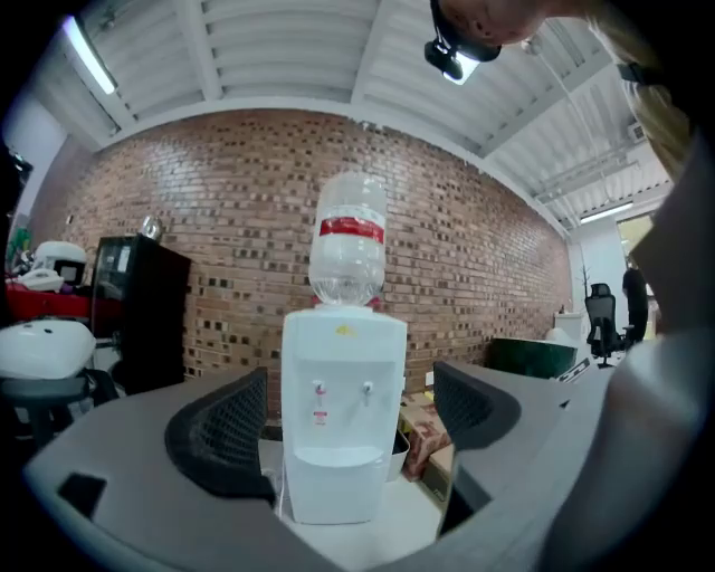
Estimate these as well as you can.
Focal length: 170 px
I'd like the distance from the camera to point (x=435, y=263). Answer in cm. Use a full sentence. Relative to the camera, point (x=435, y=263) sits at a depth of 112.3 cm.
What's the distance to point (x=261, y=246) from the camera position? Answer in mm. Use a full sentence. From the viewpoint of this photo, point (x=261, y=246) is 864 mm away.
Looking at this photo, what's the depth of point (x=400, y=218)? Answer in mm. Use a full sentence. Point (x=400, y=218) is at a depth of 1094 mm.
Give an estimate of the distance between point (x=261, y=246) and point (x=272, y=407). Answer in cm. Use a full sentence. Measured in 3D, the distance from point (x=261, y=246) to point (x=272, y=407) is 92.3 cm.
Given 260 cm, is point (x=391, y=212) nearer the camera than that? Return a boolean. true
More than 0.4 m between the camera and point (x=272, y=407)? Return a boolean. true
